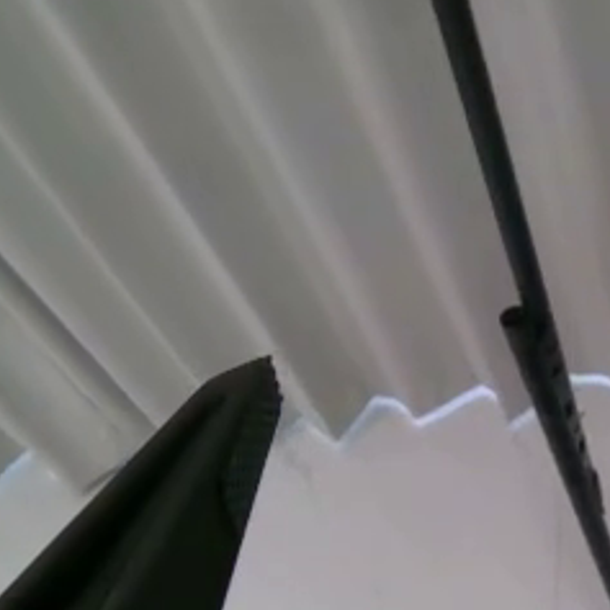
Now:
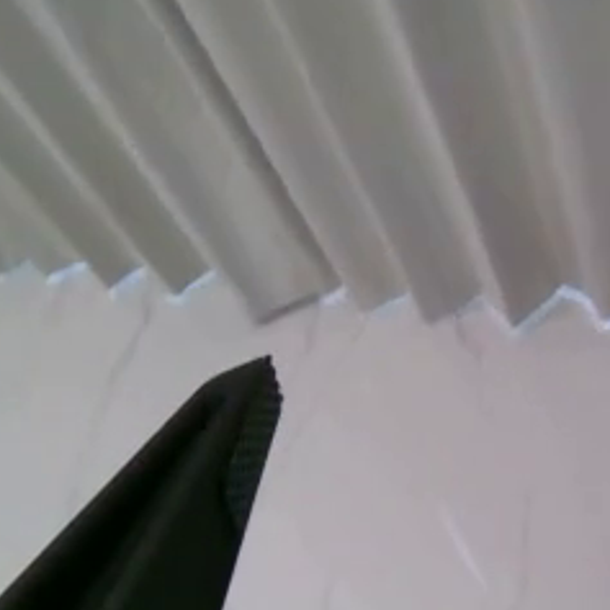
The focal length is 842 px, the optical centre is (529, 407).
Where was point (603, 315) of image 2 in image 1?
[416, 414]
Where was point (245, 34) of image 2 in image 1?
[26, 220]
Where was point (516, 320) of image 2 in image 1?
[337, 435]
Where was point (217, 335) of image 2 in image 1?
[41, 514]
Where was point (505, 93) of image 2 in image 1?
[282, 233]
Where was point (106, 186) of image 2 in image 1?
out of view
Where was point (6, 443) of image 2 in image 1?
out of view
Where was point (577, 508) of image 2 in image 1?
[425, 589]
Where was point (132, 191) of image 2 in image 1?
out of view
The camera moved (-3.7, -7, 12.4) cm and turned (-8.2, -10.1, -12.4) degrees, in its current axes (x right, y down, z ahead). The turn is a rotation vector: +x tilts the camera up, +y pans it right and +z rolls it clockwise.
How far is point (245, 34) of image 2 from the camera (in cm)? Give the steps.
In image 1: (26, 220)
Lens distortion: too large to triangulate
Estimated depth ≈ 124.5 cm
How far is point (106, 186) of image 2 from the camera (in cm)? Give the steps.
In image 1: out of view, so can't triangulate
Estimated depth ≈ 166.8 cm
